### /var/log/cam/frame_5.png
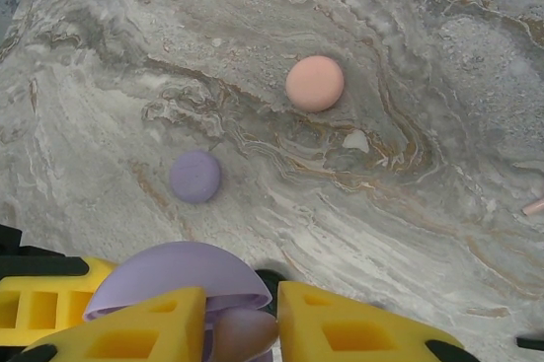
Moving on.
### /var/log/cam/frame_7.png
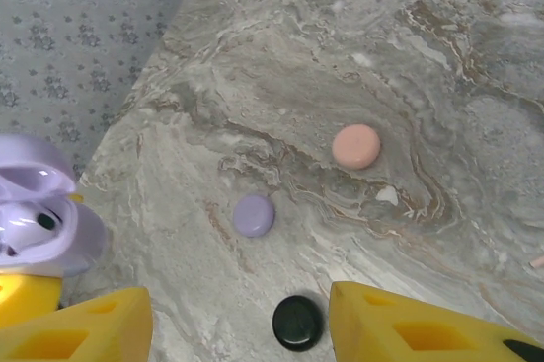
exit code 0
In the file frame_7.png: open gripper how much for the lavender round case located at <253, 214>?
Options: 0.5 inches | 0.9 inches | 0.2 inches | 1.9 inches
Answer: 1.9 inches
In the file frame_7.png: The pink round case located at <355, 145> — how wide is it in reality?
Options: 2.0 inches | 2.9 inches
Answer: 2.0 inches
